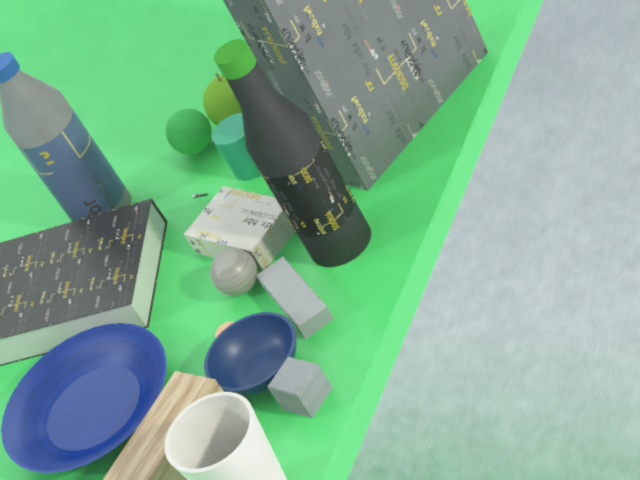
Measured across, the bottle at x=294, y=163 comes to 0.06 metres.
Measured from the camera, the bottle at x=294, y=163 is 1.30 metres away.
